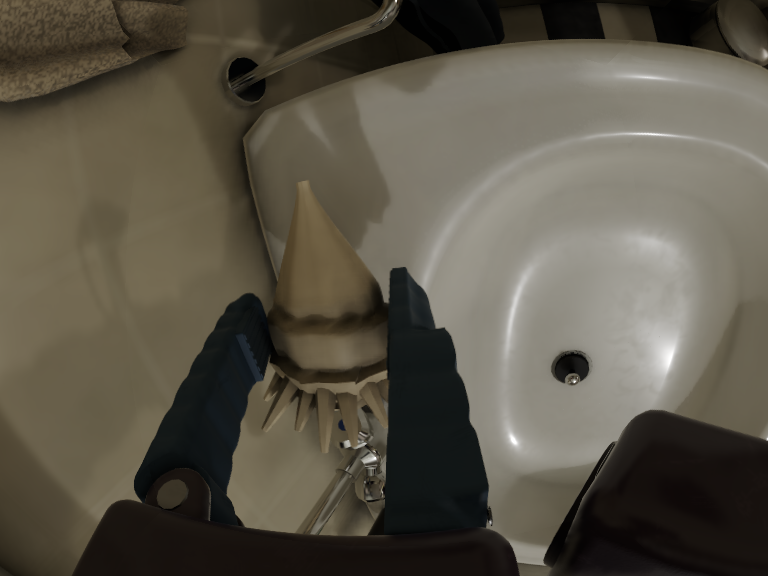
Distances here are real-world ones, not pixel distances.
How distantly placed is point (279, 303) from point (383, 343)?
61 millimetres

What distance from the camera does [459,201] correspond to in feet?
0.677

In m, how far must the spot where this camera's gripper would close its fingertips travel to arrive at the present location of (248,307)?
0.084

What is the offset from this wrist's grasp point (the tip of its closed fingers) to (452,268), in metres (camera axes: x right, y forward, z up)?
(0.051, 0.072, 0.021)

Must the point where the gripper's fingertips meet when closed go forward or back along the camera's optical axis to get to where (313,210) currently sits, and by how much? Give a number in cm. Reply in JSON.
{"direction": "back", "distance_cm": 2.5}

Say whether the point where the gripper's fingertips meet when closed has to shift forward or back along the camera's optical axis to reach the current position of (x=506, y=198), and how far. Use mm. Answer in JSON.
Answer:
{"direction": "forward", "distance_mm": 45}

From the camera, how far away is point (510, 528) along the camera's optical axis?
0.393m

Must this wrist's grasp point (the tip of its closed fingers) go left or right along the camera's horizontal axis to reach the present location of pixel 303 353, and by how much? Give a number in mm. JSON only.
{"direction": "left", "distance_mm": 47}

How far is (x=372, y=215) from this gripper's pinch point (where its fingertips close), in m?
0.073

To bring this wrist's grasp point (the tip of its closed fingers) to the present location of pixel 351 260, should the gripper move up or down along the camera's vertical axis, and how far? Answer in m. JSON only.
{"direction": "up", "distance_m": 0.020}

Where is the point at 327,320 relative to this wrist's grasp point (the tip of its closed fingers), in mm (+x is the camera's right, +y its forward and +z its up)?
(-34, -32, -11)

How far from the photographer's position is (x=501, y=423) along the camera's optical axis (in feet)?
1.429

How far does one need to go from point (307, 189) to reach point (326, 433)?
0.130 m

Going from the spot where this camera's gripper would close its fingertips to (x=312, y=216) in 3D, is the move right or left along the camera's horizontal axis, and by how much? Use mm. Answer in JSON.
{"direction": "left", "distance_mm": 43}

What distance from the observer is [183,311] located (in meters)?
0.218

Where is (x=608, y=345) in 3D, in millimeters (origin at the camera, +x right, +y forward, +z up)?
(270, 328, -69)

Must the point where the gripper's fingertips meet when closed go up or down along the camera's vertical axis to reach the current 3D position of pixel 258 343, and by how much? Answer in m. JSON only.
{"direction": "down", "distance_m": 0.025}

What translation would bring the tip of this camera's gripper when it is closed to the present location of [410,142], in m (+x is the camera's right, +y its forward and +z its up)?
(0.012, 0.005, 0.099)

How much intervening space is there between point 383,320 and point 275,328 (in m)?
0.060

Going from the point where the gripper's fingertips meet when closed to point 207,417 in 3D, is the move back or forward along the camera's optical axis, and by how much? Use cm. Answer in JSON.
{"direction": "back", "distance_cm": 9.0}
